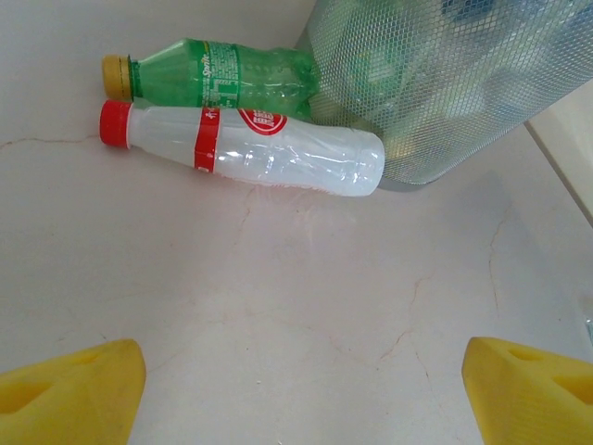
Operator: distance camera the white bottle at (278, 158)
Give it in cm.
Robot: 25.8 cm
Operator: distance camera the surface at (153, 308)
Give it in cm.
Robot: 21.6 cm
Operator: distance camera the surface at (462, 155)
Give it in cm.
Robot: 32.9 cm
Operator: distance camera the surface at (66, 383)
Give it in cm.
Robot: 6.9 cm
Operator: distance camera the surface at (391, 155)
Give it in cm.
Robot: 32.6 cm
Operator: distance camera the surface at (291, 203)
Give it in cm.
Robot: 30.3 cm
